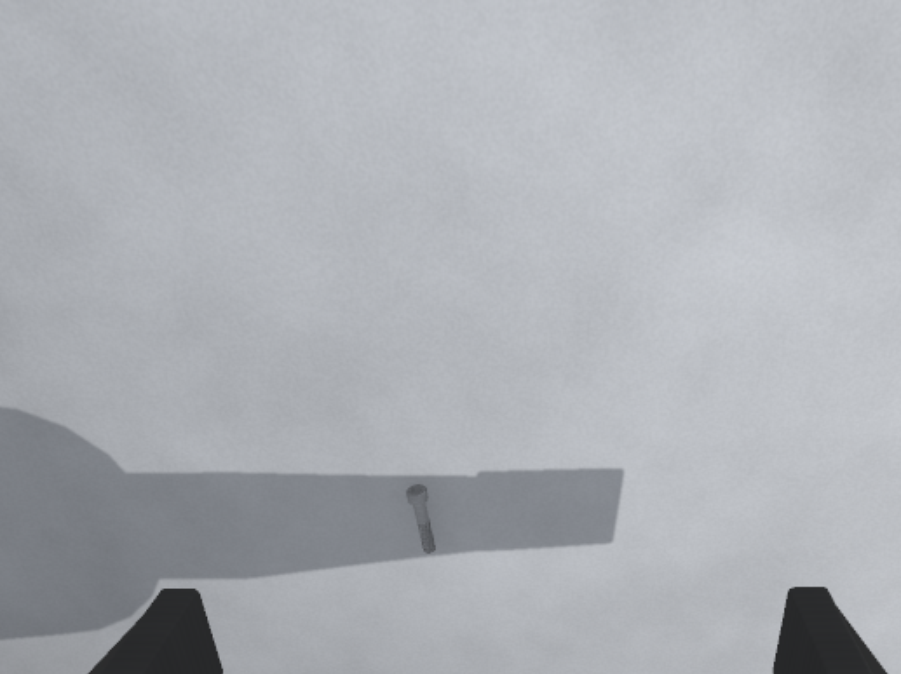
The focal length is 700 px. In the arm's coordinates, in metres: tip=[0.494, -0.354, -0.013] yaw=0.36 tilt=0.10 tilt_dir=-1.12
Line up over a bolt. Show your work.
Bolt: pixel (422, 516)
Spot straight below the gripper: (504, 489)
Gap right in the image: about -0.019 m
Gap up in the image: about -0.005 m
Image right, in the arm's axes = (cos(yaw), sin(yaw)) = (cos(0.36), sin(0.36)) = (0.936, 0.352)
Image up, in the arm's axes = (-sin(yaw), cos(yaw)) = (-0.352, 0.936)
Move = gap right * image right + gap up * image up = -0.019 * (0.936, 0.352) + (-0.005) * (-0.352, 0.936) = (-0.016, -0.011) m
New position = tip + move = (0.494, -0.354) + (-0.016, -0.011) = (0.478, -0.365) m
Distance to move = sqrt((-0.016)^2 + (-0.011)^2) = 0.019 m
Lined up before the move (within 0.02 m)? 0.019 < 0.02, so yes
